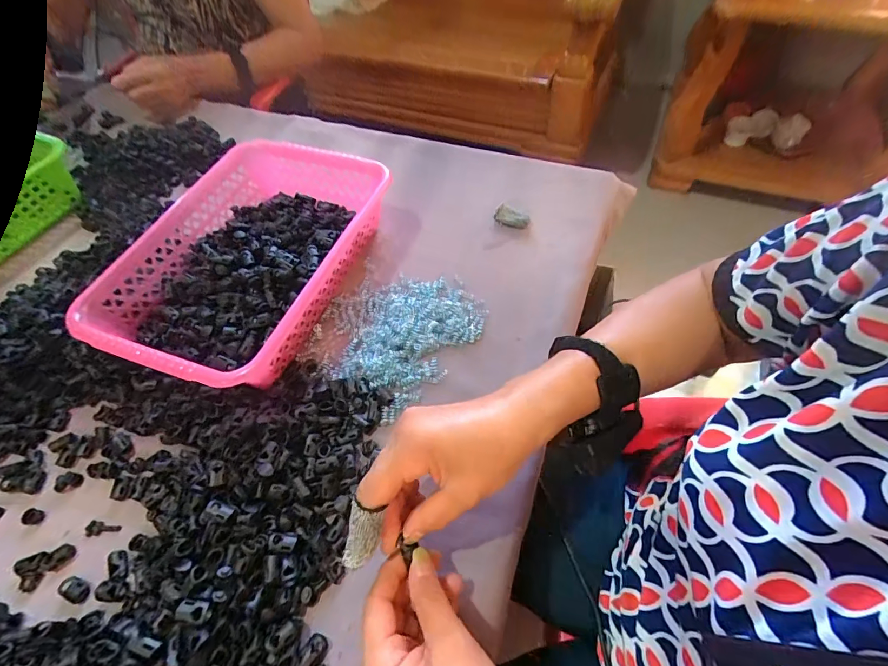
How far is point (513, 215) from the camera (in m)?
0.514
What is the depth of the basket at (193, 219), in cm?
46.0
